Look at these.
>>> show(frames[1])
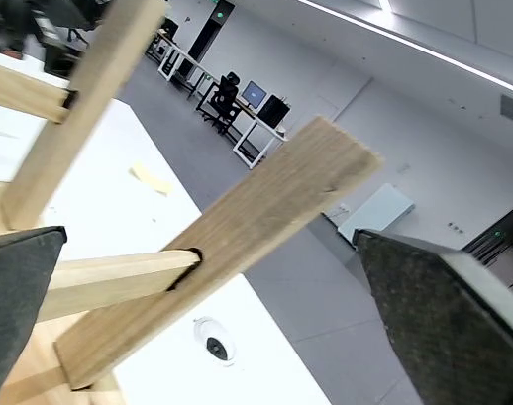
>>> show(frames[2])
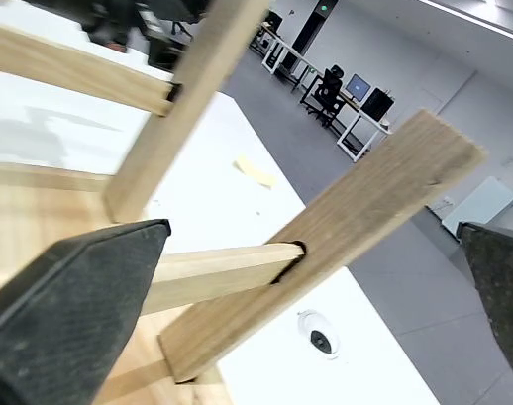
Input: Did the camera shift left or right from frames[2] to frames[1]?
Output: right
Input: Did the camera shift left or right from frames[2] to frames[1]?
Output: right
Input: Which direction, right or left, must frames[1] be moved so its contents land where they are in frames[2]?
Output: right
